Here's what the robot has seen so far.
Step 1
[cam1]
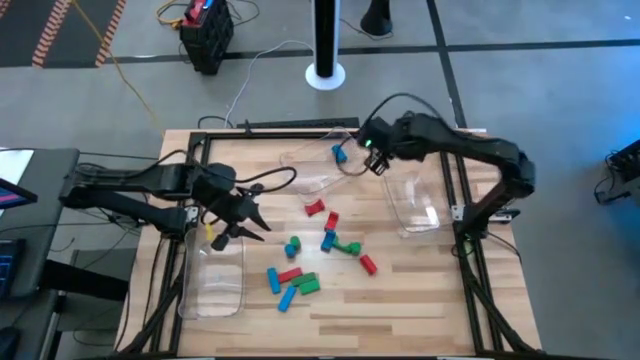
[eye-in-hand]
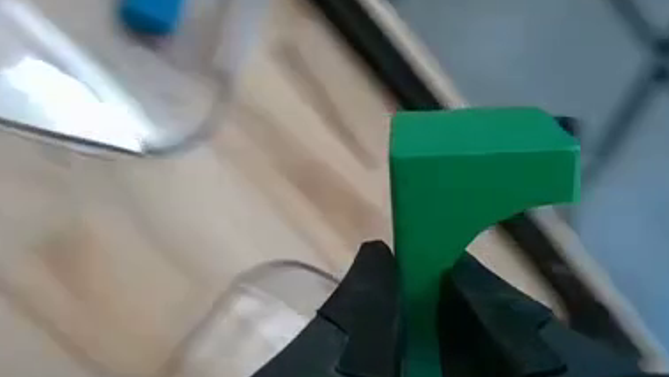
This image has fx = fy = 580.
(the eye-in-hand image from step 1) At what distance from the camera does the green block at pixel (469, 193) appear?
3.4 inches.

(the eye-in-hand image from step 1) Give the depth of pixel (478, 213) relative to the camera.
3.5 inches.

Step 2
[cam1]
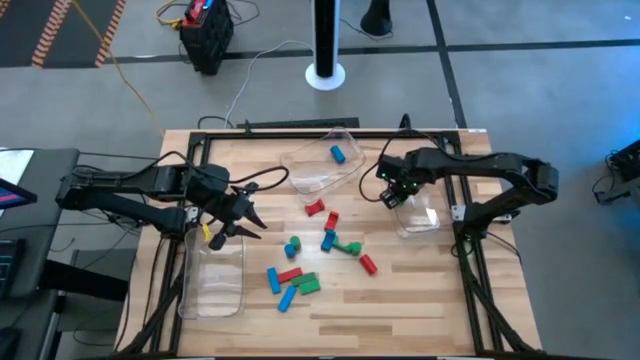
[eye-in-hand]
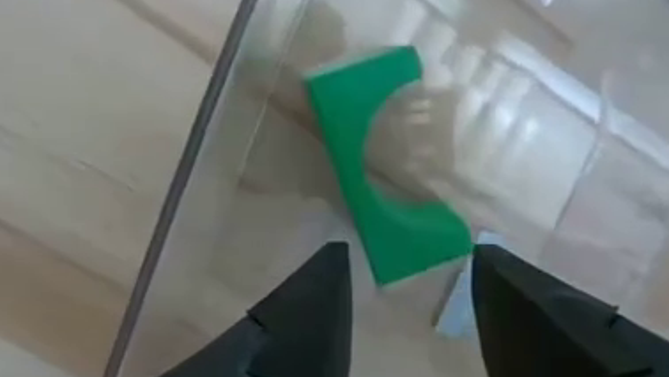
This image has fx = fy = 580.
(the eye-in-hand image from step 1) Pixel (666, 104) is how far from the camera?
66.0 inches.

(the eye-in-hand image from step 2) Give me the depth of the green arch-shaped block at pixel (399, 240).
6.0 inches.

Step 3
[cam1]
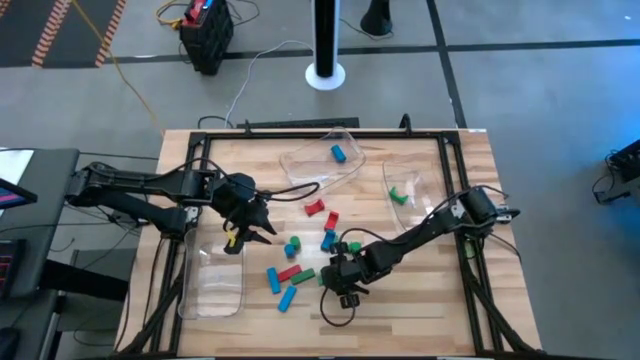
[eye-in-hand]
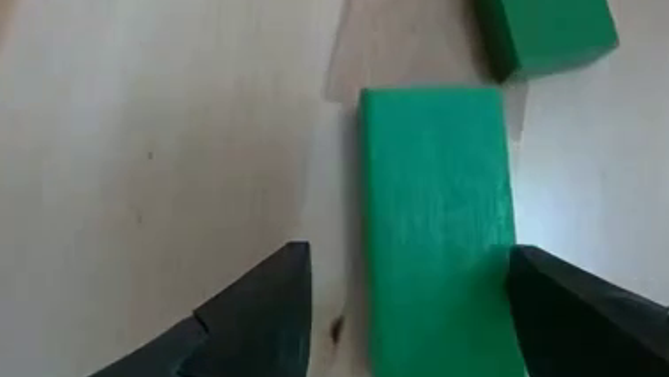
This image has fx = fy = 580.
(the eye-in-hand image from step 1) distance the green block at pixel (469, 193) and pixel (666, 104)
74.5 inches.

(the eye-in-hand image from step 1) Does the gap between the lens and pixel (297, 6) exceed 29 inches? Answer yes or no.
No.

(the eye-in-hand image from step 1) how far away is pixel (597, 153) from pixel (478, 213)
64.0 inches.

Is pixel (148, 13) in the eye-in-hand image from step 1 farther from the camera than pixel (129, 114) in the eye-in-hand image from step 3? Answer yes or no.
Yes.

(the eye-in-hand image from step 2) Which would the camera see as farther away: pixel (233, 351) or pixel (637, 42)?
Pixel (637, 42).

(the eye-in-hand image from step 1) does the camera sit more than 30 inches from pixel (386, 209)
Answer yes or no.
No.

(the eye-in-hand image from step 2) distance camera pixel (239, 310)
7.7 inches.

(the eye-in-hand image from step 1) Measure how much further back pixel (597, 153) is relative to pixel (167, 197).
47.9 inches.

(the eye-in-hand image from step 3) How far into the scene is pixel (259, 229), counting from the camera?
4.9 inches.

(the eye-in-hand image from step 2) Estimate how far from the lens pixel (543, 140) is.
7.4 inches.

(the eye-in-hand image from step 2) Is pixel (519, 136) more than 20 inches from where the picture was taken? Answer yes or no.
No.

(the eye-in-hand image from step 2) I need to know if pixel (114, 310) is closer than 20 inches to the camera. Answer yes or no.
Yes.

